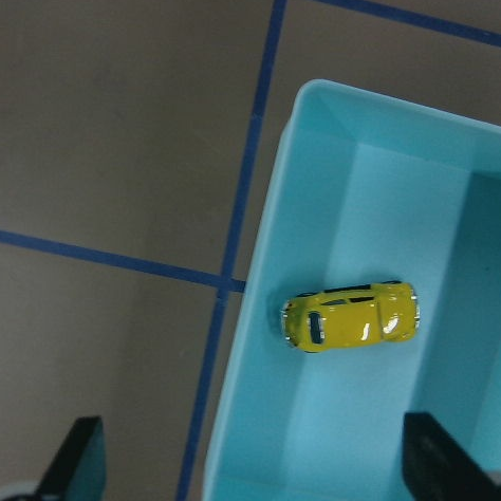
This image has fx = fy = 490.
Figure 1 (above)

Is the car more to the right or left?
right
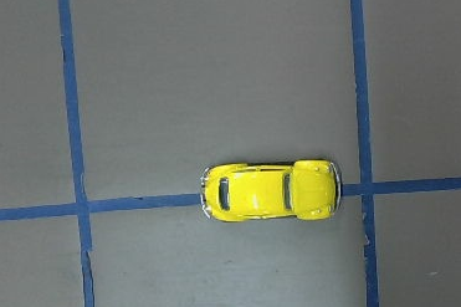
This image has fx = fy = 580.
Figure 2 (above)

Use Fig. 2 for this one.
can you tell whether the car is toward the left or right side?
right
